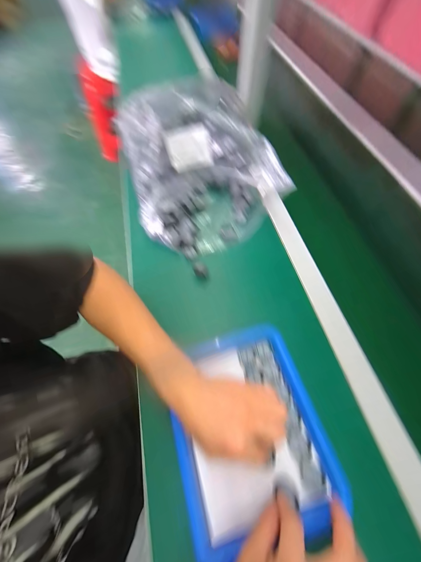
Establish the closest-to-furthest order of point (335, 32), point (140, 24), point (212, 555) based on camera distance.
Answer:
point (212, 555)
point (335, 32)
point (140, 24)

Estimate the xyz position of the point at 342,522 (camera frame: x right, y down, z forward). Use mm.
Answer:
(129, 236, 225)

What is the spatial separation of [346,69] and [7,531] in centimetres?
147.6

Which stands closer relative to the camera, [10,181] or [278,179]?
[278,179]

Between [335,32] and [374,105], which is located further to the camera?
[374,105]

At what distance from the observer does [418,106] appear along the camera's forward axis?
868 millimetres

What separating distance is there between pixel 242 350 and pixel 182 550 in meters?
0.24

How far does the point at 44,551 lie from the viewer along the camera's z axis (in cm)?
20.4

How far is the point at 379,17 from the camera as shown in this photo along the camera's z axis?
3.056 feet

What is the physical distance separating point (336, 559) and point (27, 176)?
2298mm

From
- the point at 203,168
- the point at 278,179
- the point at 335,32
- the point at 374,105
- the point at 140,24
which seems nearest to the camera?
the point at 278,179

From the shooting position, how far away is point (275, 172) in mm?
407

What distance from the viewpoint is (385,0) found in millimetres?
891

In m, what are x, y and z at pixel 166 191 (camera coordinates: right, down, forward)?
(-0.084, -0.172, 0.442)

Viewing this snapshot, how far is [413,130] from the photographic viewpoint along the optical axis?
0.91m

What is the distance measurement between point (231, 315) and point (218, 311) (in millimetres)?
24

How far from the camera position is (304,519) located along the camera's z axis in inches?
9.75

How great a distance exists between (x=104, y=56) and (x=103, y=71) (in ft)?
0.35

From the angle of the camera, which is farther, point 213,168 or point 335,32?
point 335,32

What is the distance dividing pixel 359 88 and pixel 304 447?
1316 mm

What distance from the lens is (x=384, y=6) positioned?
0.91 m

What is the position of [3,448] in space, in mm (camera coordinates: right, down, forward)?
(-175, 141, 194)

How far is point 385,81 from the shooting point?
89.0cm
